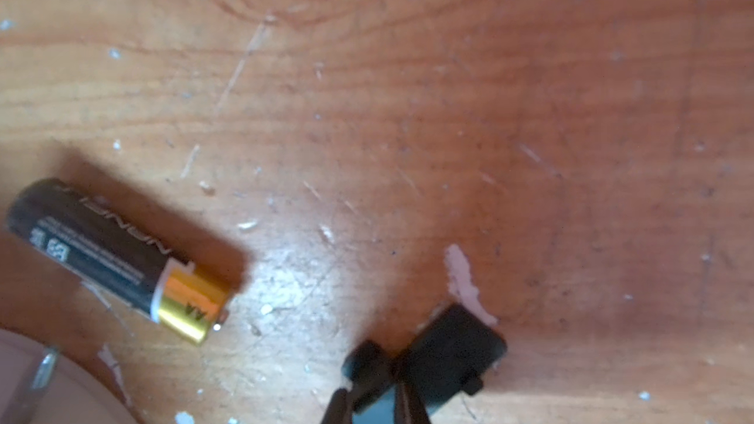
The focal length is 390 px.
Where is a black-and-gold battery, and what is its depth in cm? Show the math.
Pixel: (58, 218)
Edges: (19, 195), (221, 321)
Size in pixels = √((221 - 19)² + (321 - 195)²) = 238 px
Actual size ≈ 5.0 cm
Distance = focal length · actual size / size in pixels = 390 · 5.0 / 238 = 8.2 cm
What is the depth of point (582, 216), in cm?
8.0
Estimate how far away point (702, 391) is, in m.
0.089
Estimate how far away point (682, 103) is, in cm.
7.2
